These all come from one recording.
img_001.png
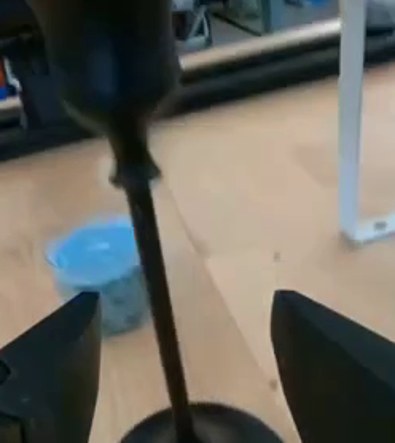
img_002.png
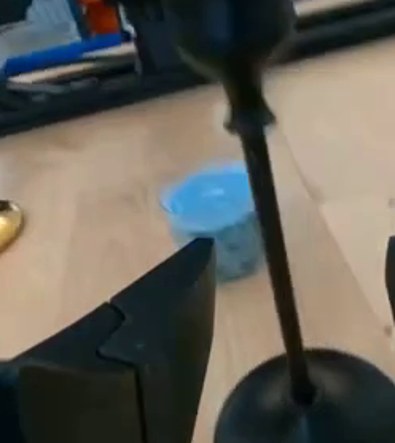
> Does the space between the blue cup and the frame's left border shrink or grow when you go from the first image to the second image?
Grow.
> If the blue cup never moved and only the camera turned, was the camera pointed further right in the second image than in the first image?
No.
